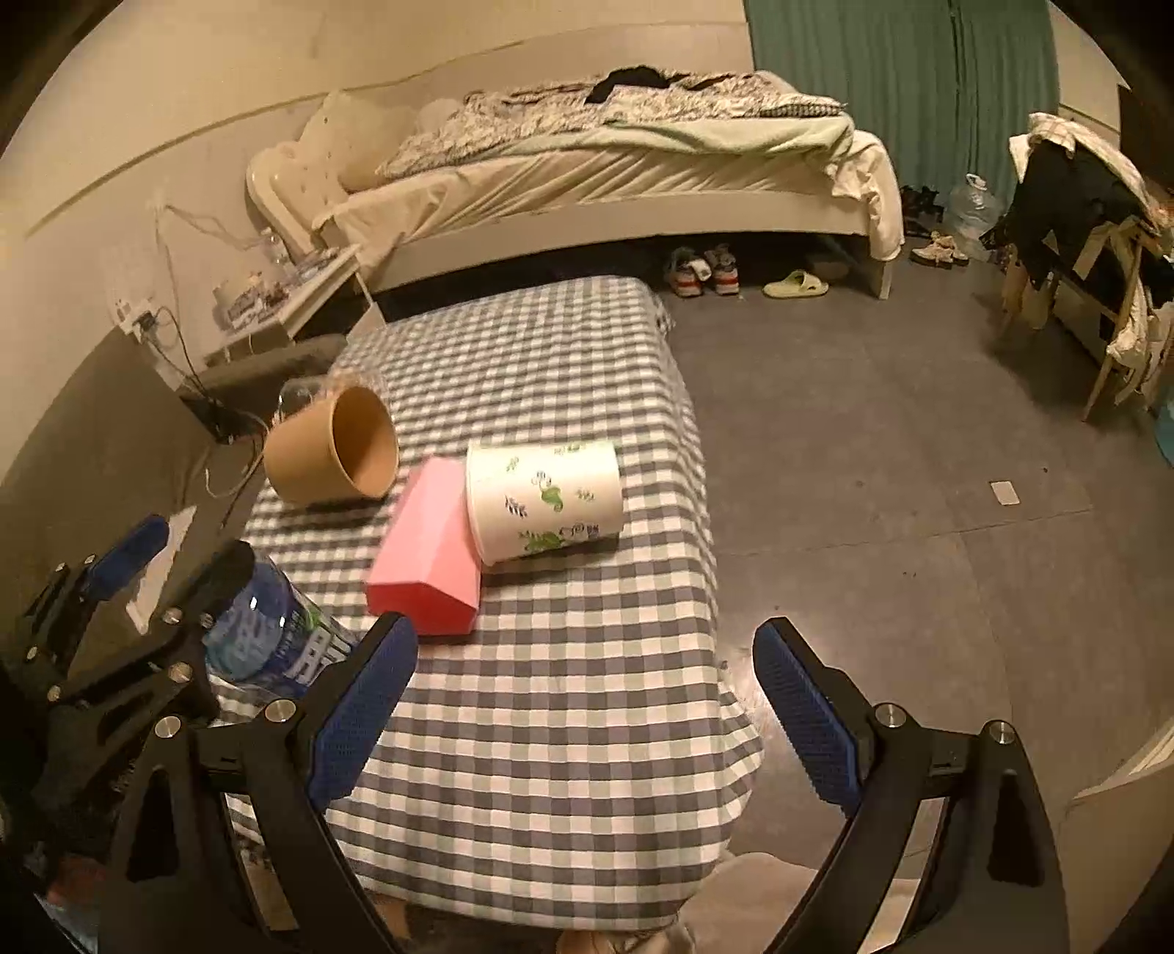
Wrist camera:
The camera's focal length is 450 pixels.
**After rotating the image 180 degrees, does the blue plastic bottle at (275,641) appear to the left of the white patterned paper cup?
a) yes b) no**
b) no

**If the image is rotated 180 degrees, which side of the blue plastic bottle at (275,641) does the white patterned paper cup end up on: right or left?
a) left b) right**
a) left

